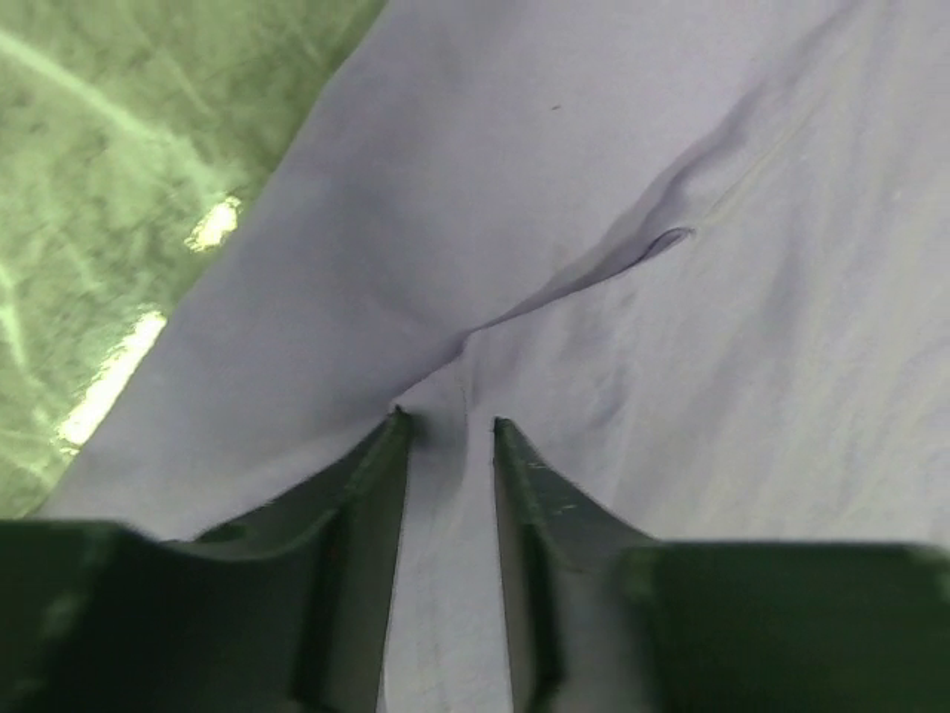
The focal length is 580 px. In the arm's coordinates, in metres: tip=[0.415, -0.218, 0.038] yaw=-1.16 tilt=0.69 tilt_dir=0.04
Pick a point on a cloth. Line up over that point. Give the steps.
Cloth: pixel (641, 230)
Going straight down, the gripper lands at: (431, 401)
Gap right in the picture ≈ 0.065 m
Gap up in the picture ≈ 0.049 m
Picture right, in the arm's axes = (cos(yaw), sin(yaw)) = (cos(-1.16), sin(-1.16)) = (0.399, -0.917)
Picture up, in the arm's axes = (-sin(yaw), cos(yaw)) = (0.917, 0.399)
Move = gap right × picture right + gap up × picture up = 0.065 × (0.399, -0.917) + 0.049 × (0.917, 0.399) = (0.071, -0.040) m
Goal = tip + move = (0.415, -0.218) + (0.071, -0.040) = (0.486, -0.258) m
Length of the move = √(0.071² + (-0.040)²) = 0.081 m
Lined up to begin with (within 0.02 m)? 0.081 ≥ 0.02, so no
